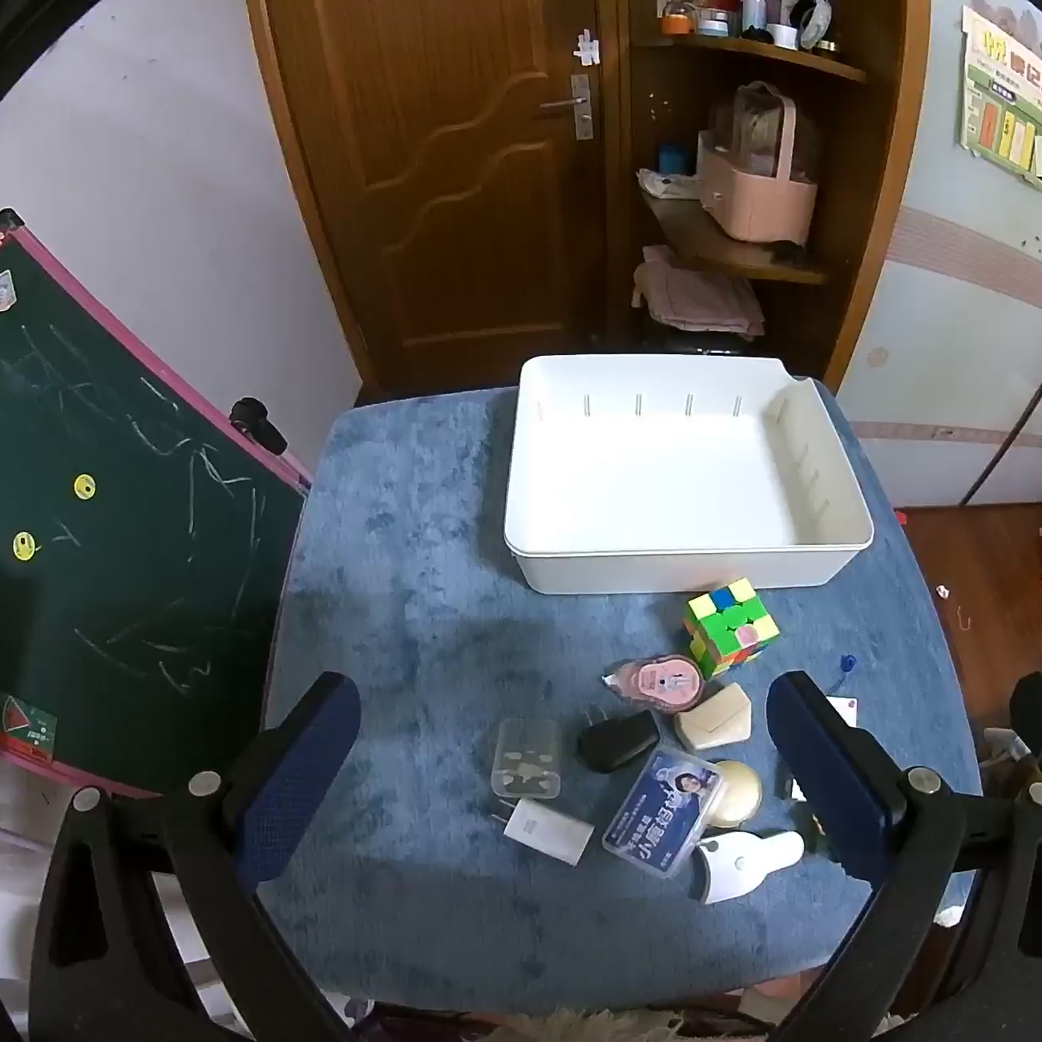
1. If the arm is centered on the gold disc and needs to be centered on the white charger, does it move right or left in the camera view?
left
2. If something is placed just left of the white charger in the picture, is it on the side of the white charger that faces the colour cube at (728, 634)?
no
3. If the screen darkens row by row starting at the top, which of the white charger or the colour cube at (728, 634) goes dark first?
the colour cube
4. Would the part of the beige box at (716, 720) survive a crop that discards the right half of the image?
no
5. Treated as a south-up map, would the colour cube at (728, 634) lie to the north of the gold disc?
no
